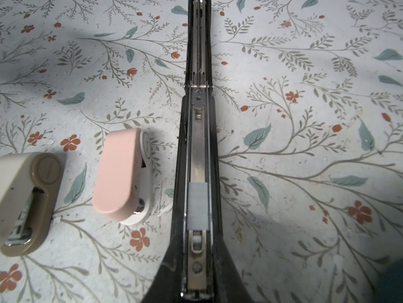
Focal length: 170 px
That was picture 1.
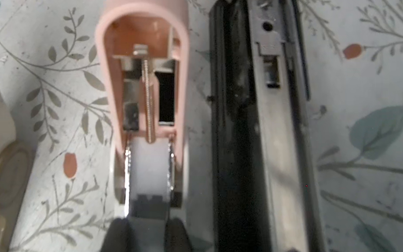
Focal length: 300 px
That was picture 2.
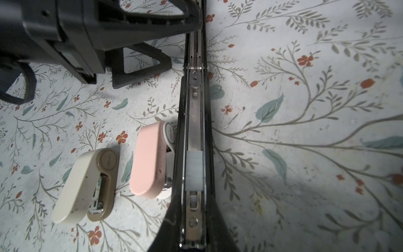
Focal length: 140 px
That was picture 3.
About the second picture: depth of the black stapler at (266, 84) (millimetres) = 106
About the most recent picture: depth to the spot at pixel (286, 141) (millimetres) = 118
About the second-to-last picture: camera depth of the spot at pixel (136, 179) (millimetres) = 103
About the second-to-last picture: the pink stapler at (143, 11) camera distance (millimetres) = 59
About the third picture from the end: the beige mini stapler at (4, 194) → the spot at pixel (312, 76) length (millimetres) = 271
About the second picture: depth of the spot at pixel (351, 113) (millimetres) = 136
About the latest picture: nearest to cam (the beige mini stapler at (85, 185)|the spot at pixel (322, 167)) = spot at pixel (322, 167)
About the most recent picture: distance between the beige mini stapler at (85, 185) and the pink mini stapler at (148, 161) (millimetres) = 70
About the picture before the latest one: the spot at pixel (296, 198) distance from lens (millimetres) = 101
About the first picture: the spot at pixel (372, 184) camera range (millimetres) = 137
